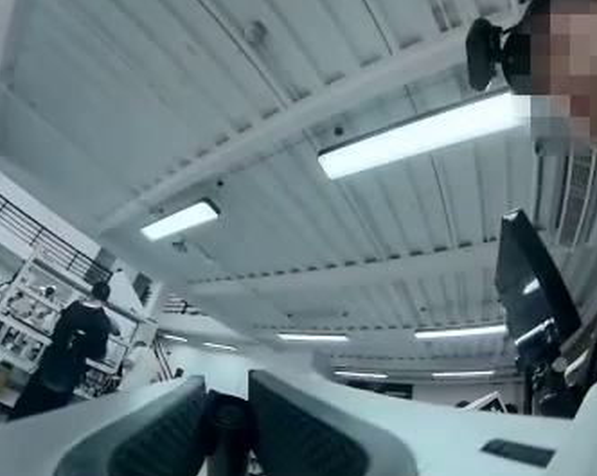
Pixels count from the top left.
What's the depth of pixel <171, 79> in this frame in cm? No need to be exact.
158
Nearer to camera: pixel <229, 239>, or pixel <115, 157>?
pixel <115, 157>
Between pixel <128, 313> and pixel <44, 403>, which is further from where the shot was taken?
pixel <128, 313>
Estimate how far pixel <128, 313> lies from pixel <376, 78> in the physical scene. In cm, please. No need to be exact.
393
Seen from the camera, which is farther off, pixel <376, 78> or pixel <153, 139>?
pixel <153, 139>
